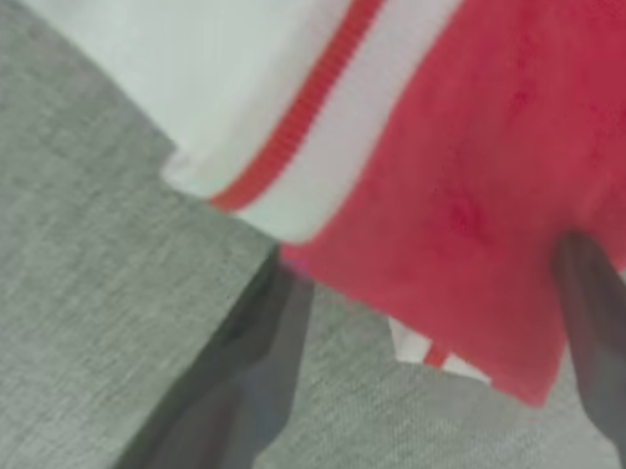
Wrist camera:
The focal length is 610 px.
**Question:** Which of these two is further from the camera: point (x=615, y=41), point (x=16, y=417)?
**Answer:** Point (x=16, y=417).

